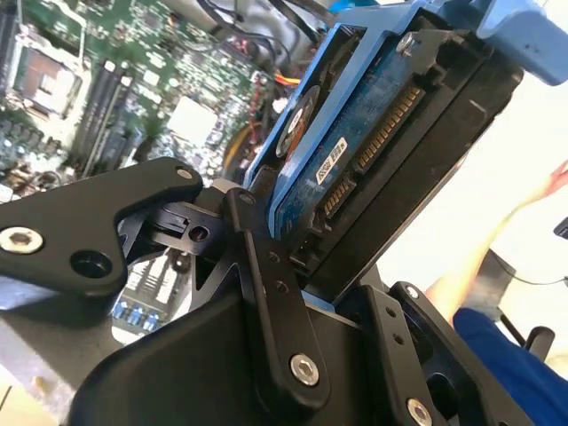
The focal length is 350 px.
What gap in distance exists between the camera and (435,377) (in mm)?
100

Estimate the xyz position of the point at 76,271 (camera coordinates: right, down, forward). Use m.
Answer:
(-0.039, 0.011, 0.066)

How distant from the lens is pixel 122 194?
86 mm

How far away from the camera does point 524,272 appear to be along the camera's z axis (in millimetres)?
824

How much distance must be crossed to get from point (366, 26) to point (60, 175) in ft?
1.52

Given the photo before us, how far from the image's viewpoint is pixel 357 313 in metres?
0.10

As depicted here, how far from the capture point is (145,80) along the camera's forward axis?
1.316 feet

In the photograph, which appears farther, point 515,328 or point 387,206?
point 515,328

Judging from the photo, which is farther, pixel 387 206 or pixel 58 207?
pixel 387 206

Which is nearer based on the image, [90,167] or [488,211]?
[90,167]

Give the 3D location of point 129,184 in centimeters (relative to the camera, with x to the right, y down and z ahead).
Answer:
(-4.0, -0.7, 9.1)

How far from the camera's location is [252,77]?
403 mm

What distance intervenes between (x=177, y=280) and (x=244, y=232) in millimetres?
410

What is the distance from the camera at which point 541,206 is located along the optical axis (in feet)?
2.29

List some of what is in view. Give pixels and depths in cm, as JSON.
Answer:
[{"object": "disk", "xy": [374, 151], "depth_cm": 9.5}]

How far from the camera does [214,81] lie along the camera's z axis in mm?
404

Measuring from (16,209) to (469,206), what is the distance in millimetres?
564
